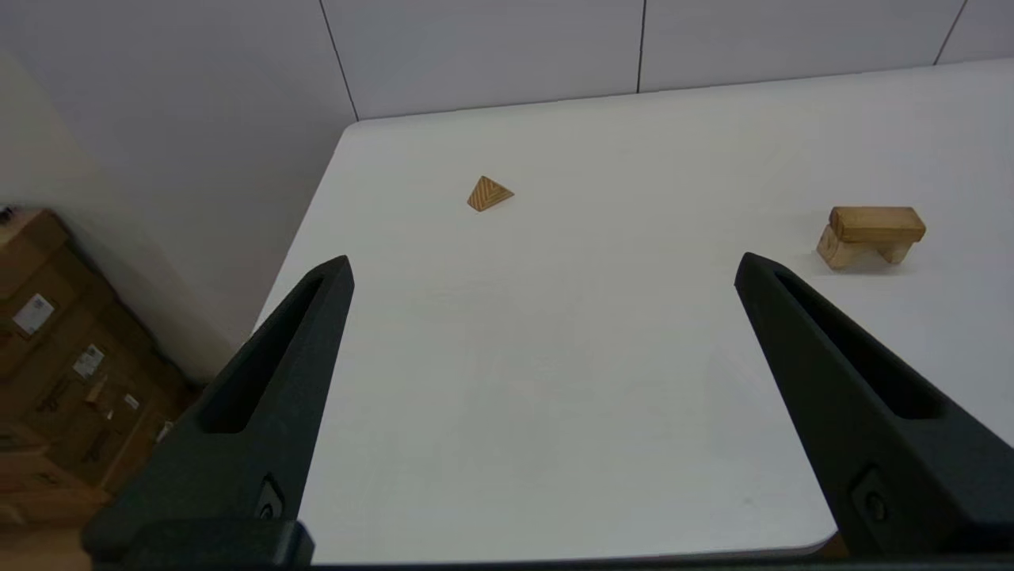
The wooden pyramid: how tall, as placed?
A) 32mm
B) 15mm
B) 15mm

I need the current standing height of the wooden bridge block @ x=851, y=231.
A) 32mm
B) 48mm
B) 48mm

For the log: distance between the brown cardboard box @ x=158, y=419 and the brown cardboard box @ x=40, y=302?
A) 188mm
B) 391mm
B) 391mm

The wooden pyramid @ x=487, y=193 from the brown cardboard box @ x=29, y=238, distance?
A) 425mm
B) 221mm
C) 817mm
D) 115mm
C) 817mm

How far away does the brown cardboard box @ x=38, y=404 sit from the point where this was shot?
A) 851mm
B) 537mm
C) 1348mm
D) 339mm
A) 851mm

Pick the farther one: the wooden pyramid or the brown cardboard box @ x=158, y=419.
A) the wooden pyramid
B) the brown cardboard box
B) the brown cardboard box

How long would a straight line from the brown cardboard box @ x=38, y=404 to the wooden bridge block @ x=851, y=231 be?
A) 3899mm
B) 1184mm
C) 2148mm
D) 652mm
B) 1184mm

